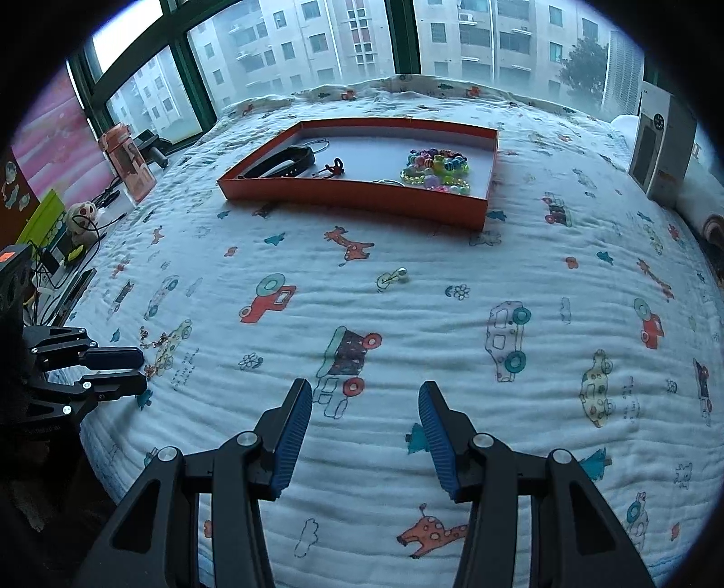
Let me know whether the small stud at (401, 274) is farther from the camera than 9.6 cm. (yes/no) Yes.
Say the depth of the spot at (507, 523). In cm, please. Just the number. 4.3
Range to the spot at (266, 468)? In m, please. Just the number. 0.070
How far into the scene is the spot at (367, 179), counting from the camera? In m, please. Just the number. 0.265
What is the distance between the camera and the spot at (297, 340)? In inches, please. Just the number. 6.6
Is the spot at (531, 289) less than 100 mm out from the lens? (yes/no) No.
